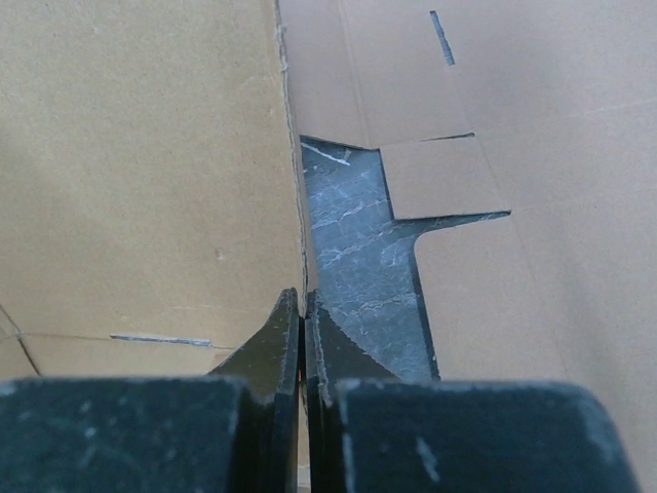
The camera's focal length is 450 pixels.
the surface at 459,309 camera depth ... 8.1 inches
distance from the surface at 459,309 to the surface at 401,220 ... 2.5 inches
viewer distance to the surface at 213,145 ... 6.6 inches
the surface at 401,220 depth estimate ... 9.8 inches
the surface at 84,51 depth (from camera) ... 6.1 inches
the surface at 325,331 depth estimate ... 4.1 inches
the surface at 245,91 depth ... 6.1 inches
